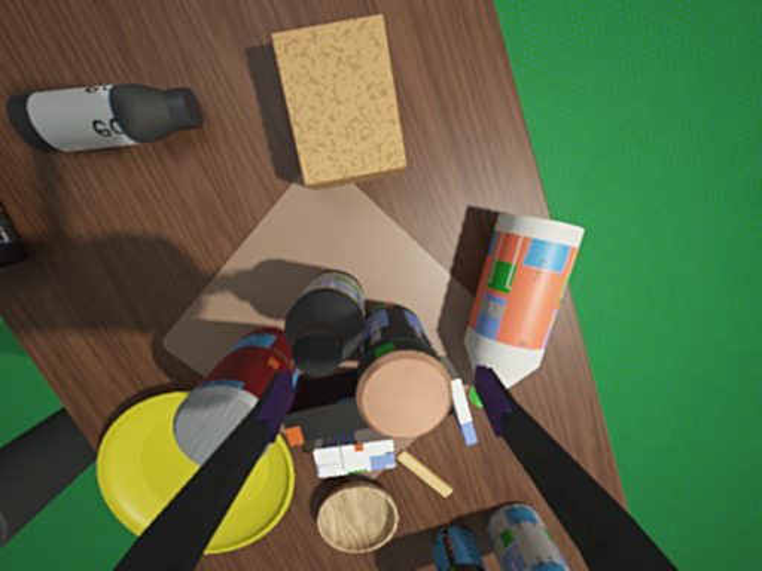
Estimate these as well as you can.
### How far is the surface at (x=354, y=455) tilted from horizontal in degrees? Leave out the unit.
0

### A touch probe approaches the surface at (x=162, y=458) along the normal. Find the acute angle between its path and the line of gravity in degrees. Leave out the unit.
0

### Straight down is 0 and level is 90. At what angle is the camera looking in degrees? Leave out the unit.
13

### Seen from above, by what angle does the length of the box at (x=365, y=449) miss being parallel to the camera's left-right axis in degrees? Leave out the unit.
6

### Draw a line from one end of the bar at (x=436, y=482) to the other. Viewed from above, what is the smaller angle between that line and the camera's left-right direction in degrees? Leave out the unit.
44

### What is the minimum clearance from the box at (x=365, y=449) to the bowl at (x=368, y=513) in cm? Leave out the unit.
3.1

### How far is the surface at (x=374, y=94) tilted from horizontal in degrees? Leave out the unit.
0

